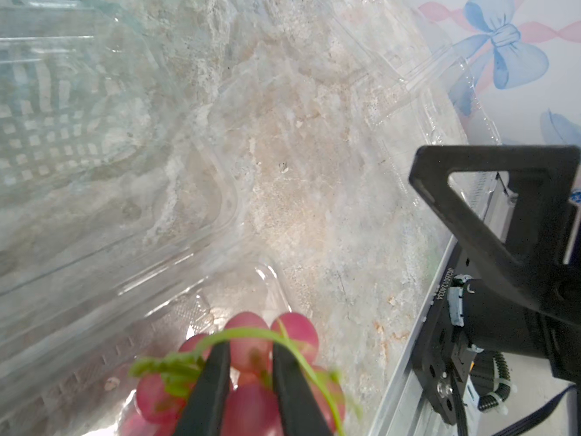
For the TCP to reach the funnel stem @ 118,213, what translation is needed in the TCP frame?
I don't see the funnel stem anywhere in the frame.

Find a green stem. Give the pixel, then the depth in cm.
247,331, 9.8 cm

